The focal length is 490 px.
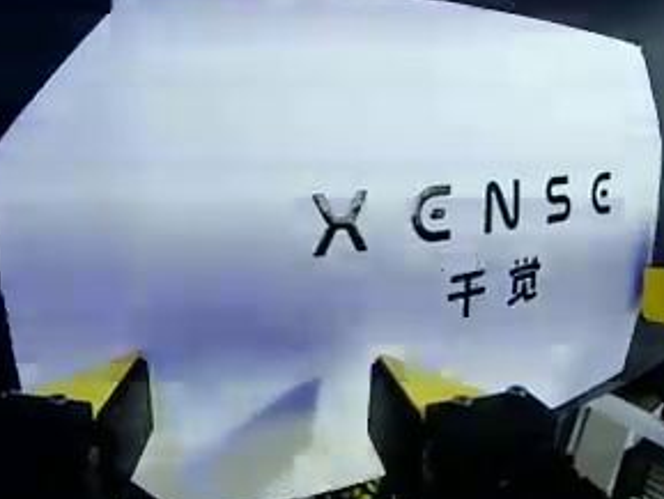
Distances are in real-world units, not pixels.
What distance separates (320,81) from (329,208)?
3.0 cm

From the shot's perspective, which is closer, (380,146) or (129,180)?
(129,180)

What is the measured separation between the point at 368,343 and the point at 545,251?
7.2 centimetres

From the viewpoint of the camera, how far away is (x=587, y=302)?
0.556 feet

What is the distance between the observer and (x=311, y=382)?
125 millimetres

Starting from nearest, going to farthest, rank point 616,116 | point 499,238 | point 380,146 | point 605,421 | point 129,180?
point 129,180 < point 380,146 < point 499,238 < point 616,116 < point 605,421

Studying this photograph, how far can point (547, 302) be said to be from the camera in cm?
15.9

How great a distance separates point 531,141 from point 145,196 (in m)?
0.116

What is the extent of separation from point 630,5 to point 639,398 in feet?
5.126

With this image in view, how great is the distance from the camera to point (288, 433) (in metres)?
0.132

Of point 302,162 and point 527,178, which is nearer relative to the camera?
point 302,162

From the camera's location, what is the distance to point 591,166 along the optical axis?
0.160 meters

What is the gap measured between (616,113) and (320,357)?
14.6 centimetres

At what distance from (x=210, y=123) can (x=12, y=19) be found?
3.01 inches

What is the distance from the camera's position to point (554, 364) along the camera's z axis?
6.63 inches

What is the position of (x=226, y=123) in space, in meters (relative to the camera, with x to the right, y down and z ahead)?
(-0.023, -0.027, 0.100)

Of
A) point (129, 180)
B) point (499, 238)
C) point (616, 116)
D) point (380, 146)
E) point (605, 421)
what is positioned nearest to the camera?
point (129, 180)

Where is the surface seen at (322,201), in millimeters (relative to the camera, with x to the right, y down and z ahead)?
(-2, -11, 113)

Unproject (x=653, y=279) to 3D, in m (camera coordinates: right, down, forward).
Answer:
(0.126, 0.016, 0.159)

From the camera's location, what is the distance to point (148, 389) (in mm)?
105

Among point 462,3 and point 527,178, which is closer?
point 527,178

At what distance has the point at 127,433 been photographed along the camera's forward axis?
0.294 ft

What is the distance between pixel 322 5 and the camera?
0.342 feet
